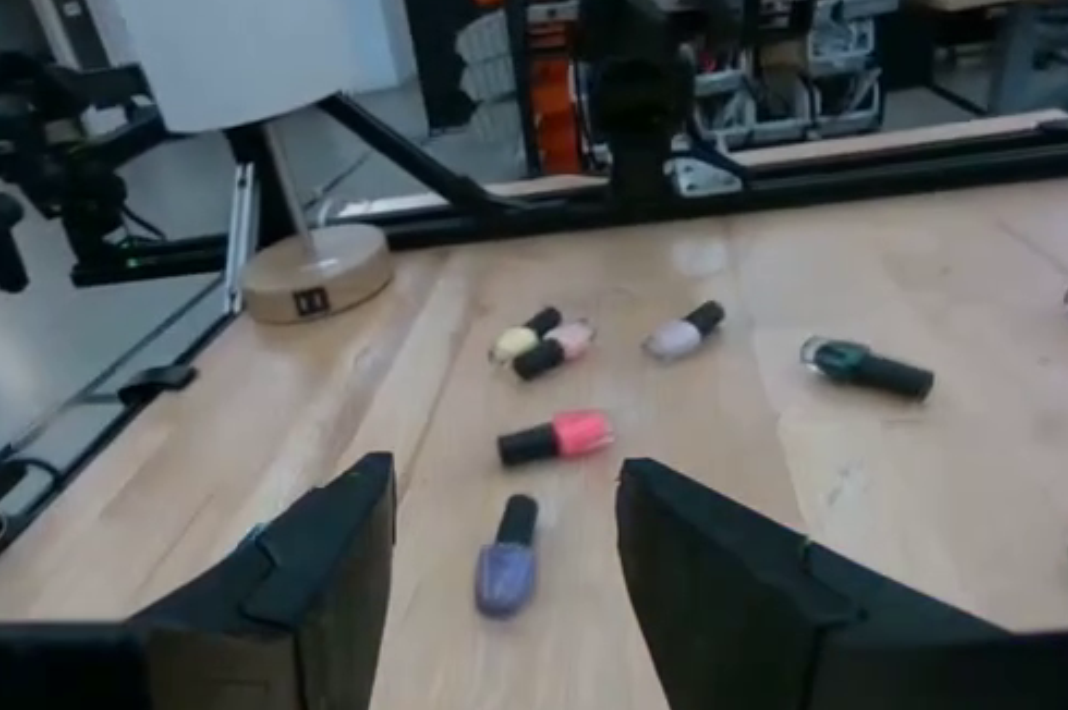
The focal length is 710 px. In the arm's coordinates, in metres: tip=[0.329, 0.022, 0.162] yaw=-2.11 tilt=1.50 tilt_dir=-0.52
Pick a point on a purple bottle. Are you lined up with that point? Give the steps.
Purple bottle: pixel (504, 558)
Going straight down, the gripper lands: below the picture
Gap right in the picture ~ -0.008 m
Gap up in the picture ~ 0.144 m
Picture right, in the arm's axes = (cos(yaw), sin(yaw)) = (cos(-2.11), sin(-2.11)) = (-0.513, -0.858)
Picture up, in the arm's axes = (-sin(yaw), cos(yaw)) = (0.858, -0.513)
Move = gap right * picture right + gap up * picture up = -0.008 * (-0.513, -0.858) + 0.144 * (0.858, -0.513) = (0.128, -0.067) m
Goal = tip + move = (0.329, 0.022) + (0.128, -0.067) = (0.457, -0.045) m
Distance to move = sqrt(0.128**2 + (-0.067)**2) = 0.144 m
Lined up (within 0.02 m)? 0.144 >= 0.02, so no
